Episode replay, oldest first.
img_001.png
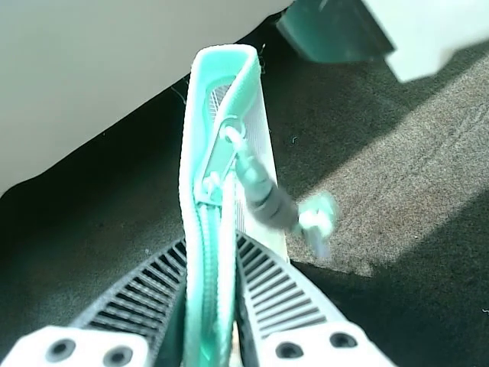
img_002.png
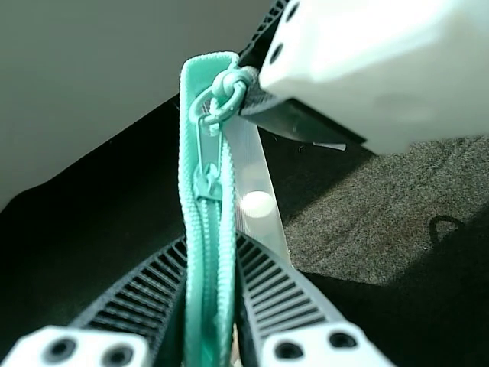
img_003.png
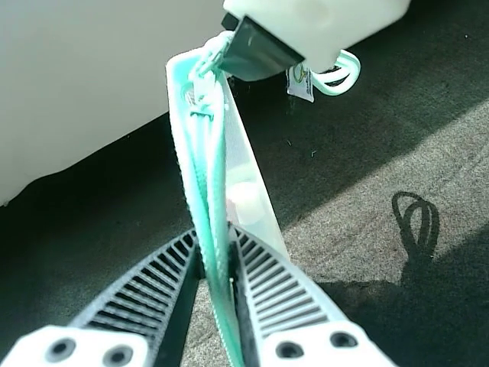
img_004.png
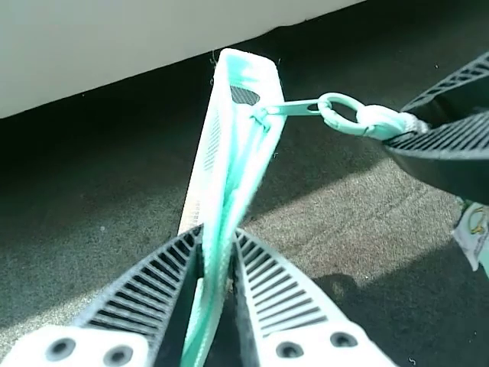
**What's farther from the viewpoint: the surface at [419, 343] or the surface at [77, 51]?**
surface at [77, 51]

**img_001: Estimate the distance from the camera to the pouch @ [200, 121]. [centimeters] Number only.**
14

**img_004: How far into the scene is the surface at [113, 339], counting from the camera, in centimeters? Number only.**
7

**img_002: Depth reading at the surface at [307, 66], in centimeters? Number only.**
10

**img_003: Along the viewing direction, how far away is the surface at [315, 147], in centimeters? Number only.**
40

